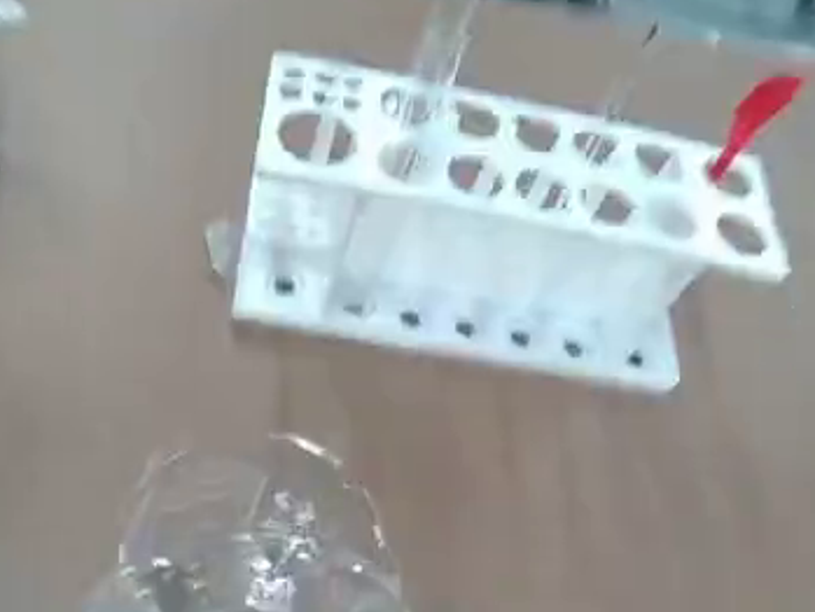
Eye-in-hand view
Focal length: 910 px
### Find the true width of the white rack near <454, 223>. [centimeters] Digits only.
11.9

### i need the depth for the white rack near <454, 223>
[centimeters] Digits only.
36.7

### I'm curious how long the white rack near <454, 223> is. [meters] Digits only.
0.246

